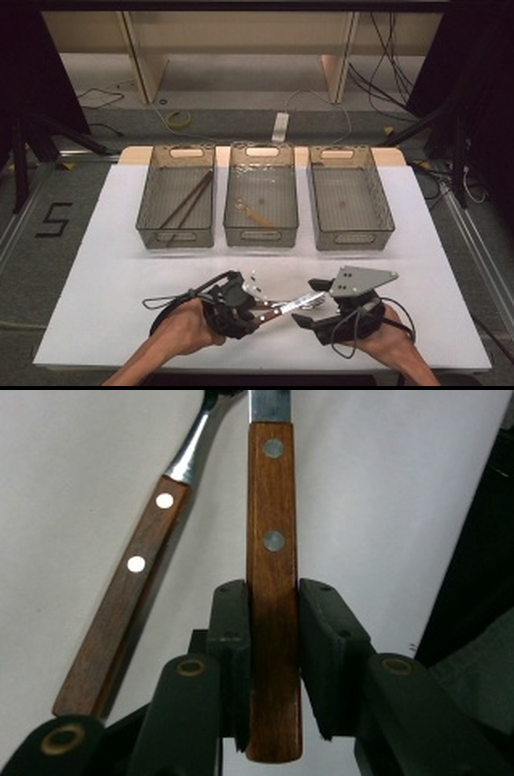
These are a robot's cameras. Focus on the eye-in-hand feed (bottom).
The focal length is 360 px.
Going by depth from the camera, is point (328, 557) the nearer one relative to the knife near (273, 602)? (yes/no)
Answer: No.
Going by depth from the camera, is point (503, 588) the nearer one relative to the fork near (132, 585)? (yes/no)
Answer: No.
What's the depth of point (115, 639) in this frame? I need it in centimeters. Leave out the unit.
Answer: 12.9
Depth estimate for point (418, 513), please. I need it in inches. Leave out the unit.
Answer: 6.3
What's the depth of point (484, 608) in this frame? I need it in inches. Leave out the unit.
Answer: 8.9
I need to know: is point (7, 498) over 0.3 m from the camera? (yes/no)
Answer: No.
